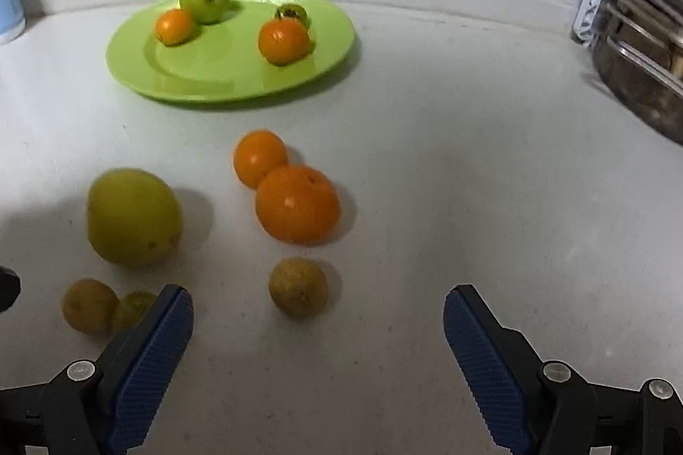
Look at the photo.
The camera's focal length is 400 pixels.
Suppose the photo fades out column by column, beginning on the right. Is the yellow fruit at <133, 211> gone before the middle of the picture?
no
If a line-scan sensor read this frame column by column starting from the left edge, which would it capture first, the yellow fruit at <133, 211> or the small orange at <296, 202>?
the yellow fruit
